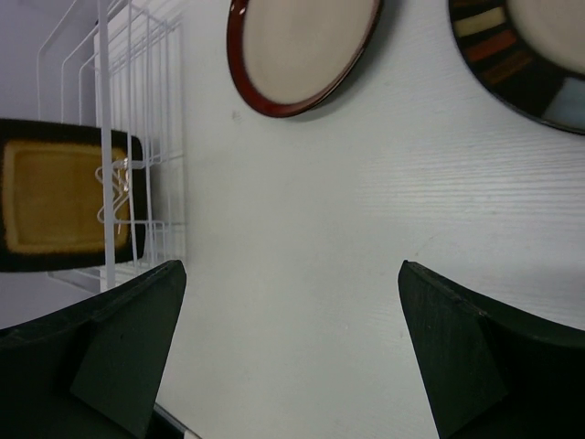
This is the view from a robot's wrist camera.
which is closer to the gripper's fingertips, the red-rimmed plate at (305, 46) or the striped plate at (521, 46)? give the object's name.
the striped plate
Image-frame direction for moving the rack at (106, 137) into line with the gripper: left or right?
right
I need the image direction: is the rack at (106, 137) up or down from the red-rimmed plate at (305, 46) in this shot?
down
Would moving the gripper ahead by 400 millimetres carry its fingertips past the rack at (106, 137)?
yes
